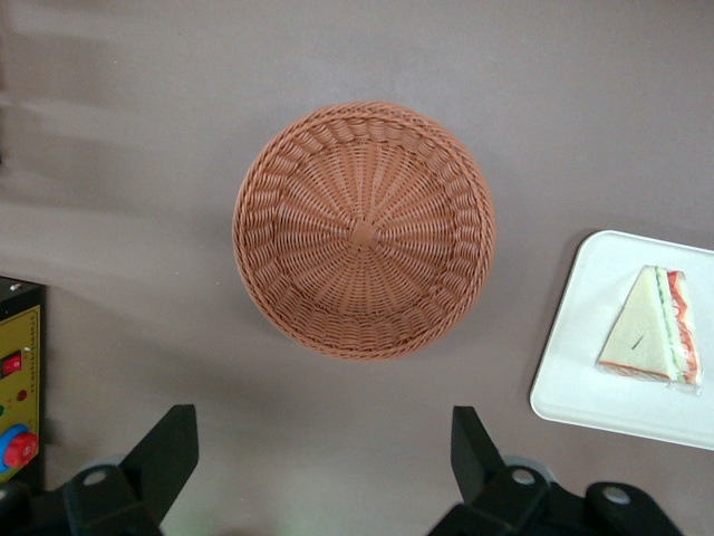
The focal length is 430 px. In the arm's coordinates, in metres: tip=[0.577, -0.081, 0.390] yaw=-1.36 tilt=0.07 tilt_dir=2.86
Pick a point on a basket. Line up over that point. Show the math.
Basket: pixel (365, 229)
Where the gripper would land: (358, 247)
Error right in the picture ≈ 0.008 m
Error up in the picture ≈ 0.022 m
Picture right, in the arm's axes = (cos(yaw), sin(yaw)) = (cos(-1.36), sin(-1.36)) = (0.209, -0.978)
Picture up, in the arm's axes = (-sin(yaw), cos(yaw)) = (0.978, 0.209)
Move = error right · picture right + error up · picture up = 0.008 · (0.209, -0.978) + 0.022 · (0.978, 0.209) = (0.023, -0.003) m
Goal = tip + move = (0.577, -0.081) + (0.023, -0.003) = (0.600, -0.084) m
Length of the move = √(0.023² + (-0.003)²) = 0.023 m
Lined up before the move (within 0.02 m)? 0.023 ≥ 0.02, so no
